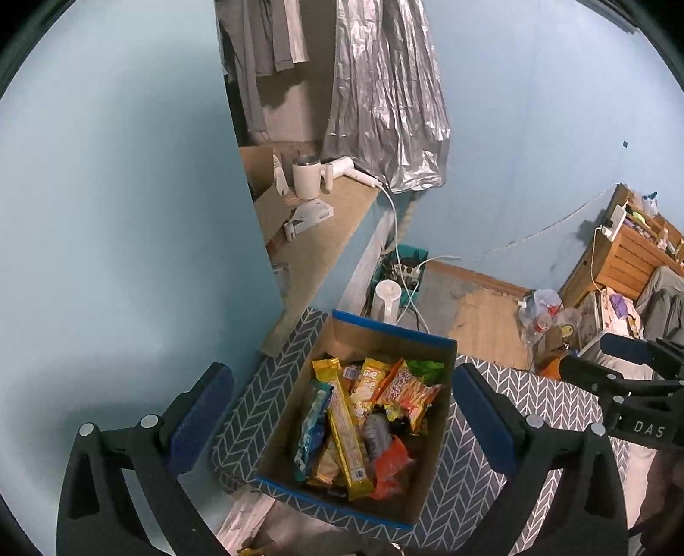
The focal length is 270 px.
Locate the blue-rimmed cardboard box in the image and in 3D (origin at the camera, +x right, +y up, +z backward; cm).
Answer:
(395,334), at (9.3, -9.9, -45.7)

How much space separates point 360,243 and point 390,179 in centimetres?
27.3

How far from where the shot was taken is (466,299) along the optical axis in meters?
1.464

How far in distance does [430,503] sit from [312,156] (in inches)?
37.15

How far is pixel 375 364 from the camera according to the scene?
399 mm

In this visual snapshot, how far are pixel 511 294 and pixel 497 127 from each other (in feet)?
3.401

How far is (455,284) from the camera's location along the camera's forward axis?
154.1 cm

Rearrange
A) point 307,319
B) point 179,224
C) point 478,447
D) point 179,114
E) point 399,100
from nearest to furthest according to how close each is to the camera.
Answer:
point 179,114, point 179,224, point 478,447, point 307,319, point 399,100

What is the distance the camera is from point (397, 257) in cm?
154.0

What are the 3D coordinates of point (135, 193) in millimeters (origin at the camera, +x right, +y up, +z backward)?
(-210, 89, -201)

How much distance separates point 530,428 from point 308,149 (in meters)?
1.481

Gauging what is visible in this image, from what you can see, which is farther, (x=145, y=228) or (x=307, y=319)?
(x=307, y=319)

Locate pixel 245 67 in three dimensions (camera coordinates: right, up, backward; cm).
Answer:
(-37.7, 84.1, -76.2)

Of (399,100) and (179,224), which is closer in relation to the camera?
(179,224)

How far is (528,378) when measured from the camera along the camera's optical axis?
17.11 inches

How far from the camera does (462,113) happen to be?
92.6cm

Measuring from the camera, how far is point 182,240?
283 millimetres

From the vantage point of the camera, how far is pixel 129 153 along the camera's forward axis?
17.8 centimetres
